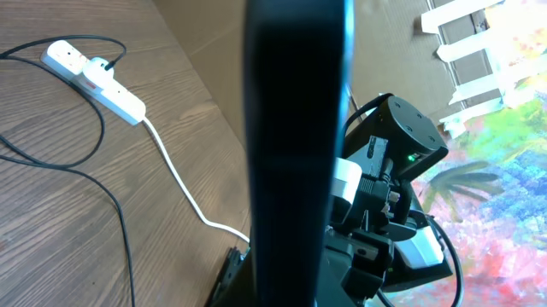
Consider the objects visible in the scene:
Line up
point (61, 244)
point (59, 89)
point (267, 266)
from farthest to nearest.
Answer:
1. point (59, 89)
2. point (61, 244)
3. point (267, 266)

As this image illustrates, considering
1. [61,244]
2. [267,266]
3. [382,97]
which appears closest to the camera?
[267,266]

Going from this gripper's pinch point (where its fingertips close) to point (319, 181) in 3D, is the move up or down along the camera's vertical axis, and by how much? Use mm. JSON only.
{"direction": "up", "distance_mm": 29}

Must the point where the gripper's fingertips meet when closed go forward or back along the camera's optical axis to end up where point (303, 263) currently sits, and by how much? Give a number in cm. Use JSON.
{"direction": "back", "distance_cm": 3.7}

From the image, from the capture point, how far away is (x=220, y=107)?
1020 mm

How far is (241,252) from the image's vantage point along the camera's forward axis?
0.797 metres

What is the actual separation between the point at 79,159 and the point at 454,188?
1.153 metres

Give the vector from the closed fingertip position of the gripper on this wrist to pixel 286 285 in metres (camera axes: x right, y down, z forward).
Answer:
(0.004, -0.005, -0.034)

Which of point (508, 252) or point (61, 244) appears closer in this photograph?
point (61, 244)

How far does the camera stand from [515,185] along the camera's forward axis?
97.6 centimetres

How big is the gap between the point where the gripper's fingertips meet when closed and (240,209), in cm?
81.3

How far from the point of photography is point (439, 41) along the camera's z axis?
2.720 ft

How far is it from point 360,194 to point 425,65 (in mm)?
873

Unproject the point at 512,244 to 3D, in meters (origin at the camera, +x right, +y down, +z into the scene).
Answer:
(0.923, 0.351, 1.066)

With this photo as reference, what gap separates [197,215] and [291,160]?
0.698 meters

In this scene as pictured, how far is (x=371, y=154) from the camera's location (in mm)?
170

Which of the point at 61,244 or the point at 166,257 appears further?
the point at 166,257

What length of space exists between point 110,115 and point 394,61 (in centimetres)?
80.7

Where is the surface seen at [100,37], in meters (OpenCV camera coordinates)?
(-0.407, -0.275, 0.644)

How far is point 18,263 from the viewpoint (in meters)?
0.363

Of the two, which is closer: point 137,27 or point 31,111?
point 31,111

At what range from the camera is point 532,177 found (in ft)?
3.128

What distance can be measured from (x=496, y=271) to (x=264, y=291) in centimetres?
147.2

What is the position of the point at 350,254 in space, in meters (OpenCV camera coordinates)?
(0.051, 0.068, 0.186)

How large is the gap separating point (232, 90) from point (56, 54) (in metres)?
0.551

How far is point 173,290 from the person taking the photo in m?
0.552

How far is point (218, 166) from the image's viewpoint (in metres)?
0.869
